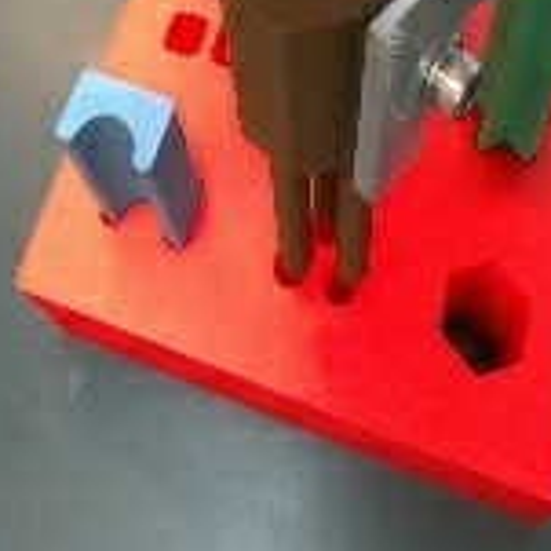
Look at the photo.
Query: Guess how far the spot at pixel (162, 468) is from the lens.
Result: 0.267 m
Query: Depth check: is the spot at pixel (166, 151) in front of the spot at pixel (377, 447) from the camera's point of view?
Result: Yes
Query: does the camera sit more than 0.3 m from the spot at pixel (527, 465)
Result: No
Query: Say whether the spot at pixel (293, 260) sits closer to the lens than the spot at pixel (315, 103) does.
Result: No
Query: What is the depth value of the spot at pixel (180, 301)?
Result: 0.234 m
